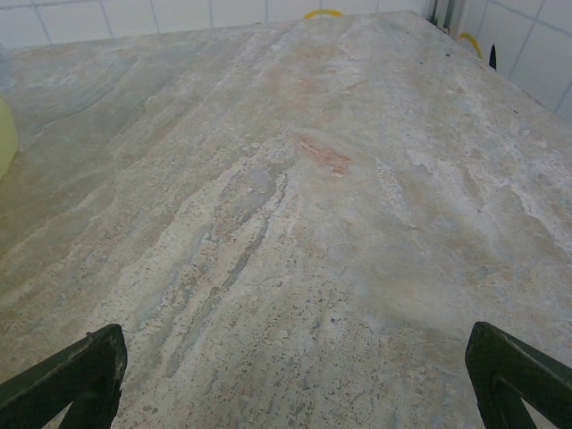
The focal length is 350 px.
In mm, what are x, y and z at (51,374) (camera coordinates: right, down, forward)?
(-47, 32, 69)

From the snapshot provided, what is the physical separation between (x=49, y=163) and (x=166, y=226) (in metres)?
0.121

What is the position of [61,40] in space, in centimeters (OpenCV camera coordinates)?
(-29.8, -22.7, 45.1)

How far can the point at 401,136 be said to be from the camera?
0.249m

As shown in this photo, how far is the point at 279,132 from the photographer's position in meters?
0.259

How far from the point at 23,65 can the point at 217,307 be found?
40.1 centimetres

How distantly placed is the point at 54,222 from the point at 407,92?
27.7 centimetres

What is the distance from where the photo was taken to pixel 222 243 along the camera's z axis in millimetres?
185

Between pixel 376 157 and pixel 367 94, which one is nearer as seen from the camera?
pixel 376 157

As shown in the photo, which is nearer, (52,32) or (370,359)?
(370,359)

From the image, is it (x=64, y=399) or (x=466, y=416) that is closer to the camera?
(x=64, y=399)

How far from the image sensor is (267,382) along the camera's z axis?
0.134m

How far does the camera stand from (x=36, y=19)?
1.417 feet

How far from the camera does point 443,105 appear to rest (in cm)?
27.8

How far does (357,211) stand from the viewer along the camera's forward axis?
19.8cm

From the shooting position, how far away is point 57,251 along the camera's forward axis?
7.31 inches
